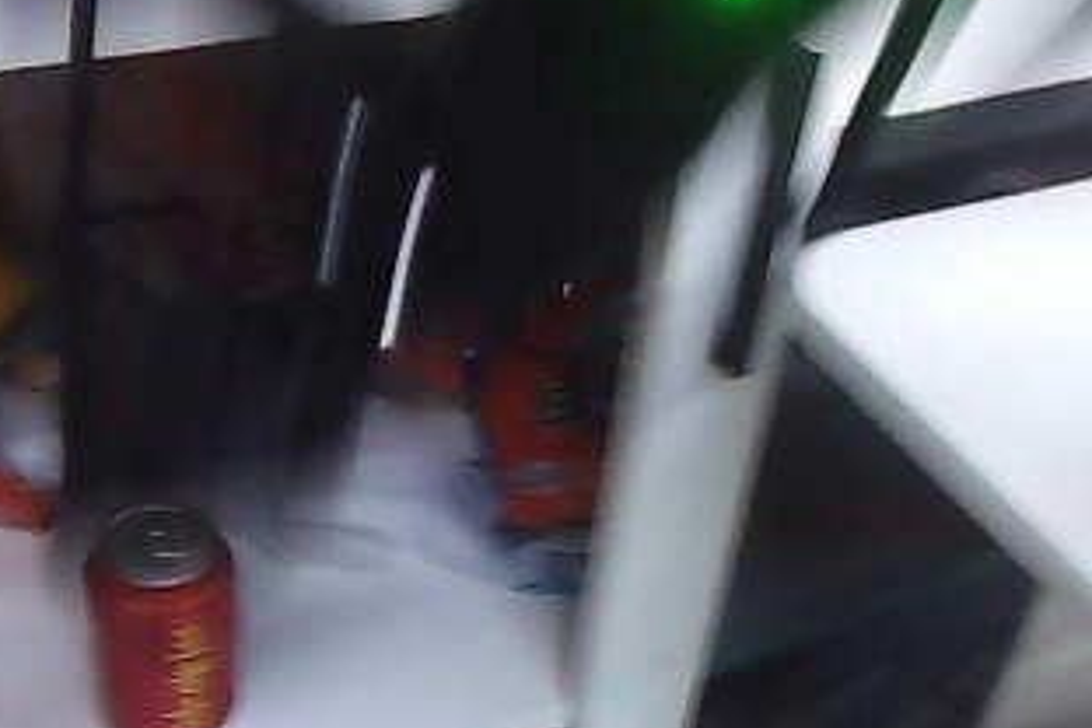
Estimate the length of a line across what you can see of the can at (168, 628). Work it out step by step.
Physical size ≈ 6.2 cm
Opposite edges: (96, 633), (235, 624)
Size in the image = √((235 - 96)² + (633 - 624)²) = 139 px
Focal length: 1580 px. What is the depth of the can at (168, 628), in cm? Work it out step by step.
Depth = focal length × physical size / size in the image = 1580 × 6.2 / 139 = 70.5 cm
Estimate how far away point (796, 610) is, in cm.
80.3
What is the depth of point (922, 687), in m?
0.894
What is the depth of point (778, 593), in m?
0.788
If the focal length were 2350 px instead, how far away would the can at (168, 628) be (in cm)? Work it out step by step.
Depth = focal length × physical size / size in the image = 2350 × 6.2 / 139 = 104.8 cm
